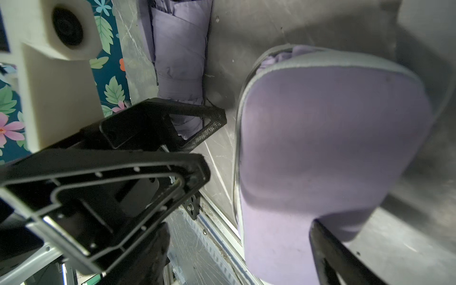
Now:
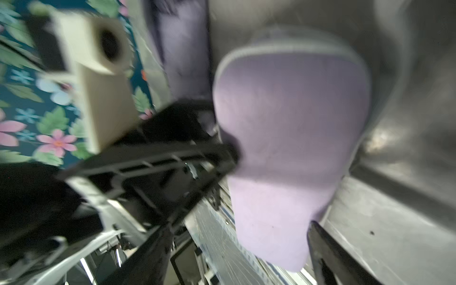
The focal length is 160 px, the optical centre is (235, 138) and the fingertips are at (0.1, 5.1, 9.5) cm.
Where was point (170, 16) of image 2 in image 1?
[166, 12]
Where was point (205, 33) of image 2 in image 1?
[204, 37]
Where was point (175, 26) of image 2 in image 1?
[171, 23]
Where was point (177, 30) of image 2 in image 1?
[171, 28]
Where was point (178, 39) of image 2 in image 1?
[173, 37]
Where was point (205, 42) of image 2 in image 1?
[203, 46]
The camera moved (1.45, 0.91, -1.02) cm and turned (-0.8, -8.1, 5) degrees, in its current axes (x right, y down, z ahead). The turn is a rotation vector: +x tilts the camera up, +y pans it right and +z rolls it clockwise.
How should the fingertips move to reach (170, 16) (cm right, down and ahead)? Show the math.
In image 1: (166, 12)
Lens distortion: small, but non-square pixels can throw off triangulation
Depth by eye ~ 15.4 cm
Right of the camera ~ -6.3 cm
Down from the camera ~ -11.1 cm
From the fingertips = (right, down, depth) - fingertips = (-6.3, -11.1, 15.4) - (0.1, 5.1, 9.5) = (-6.4, -16.2, 5.9) cm
Would the fingertips close on that exact spot? no
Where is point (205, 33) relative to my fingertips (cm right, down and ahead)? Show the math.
In image 1: (204, 37)
Lens distortion: small
Corrected for the turn = (204, 37) rotated by (0.8, 8.1, -5) degrees = (218, 38)
Disparity in x = 218 - 205 = 13 px
Pixels from centre = 218 - 235 = -17 px
Depth = (focal length * move right - pixels from centre * move ahead) / disparity = (160 * 1.45 - (-17) * (-1.02)) / 13 = (232 - 17.34) / 13 = 214.66 / 13 = 16.5 cm
Right of the camera ~ -3.1 cm
Down from the camera ~ -10.2 cm
From the fingertips = (right, down, depth) - fingertips = (-3.1, -10.2, 16.5) - (0.1, 5.1, 9.5) = (-3.2, -15.3, 7.0) cm
Would the fingertips close on that exact spot? no
